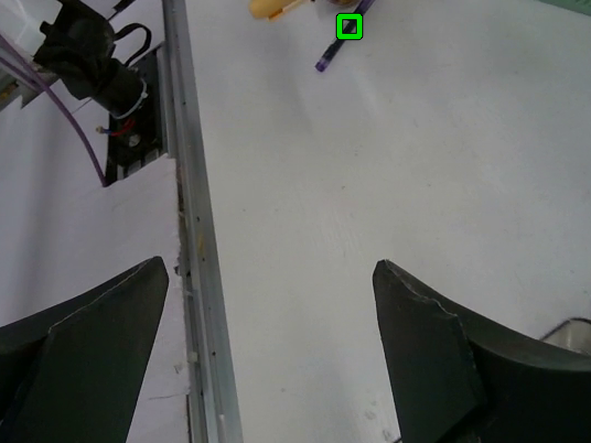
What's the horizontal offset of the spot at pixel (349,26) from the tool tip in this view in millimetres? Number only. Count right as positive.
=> +66
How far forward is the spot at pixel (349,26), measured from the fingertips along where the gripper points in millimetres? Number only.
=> 352
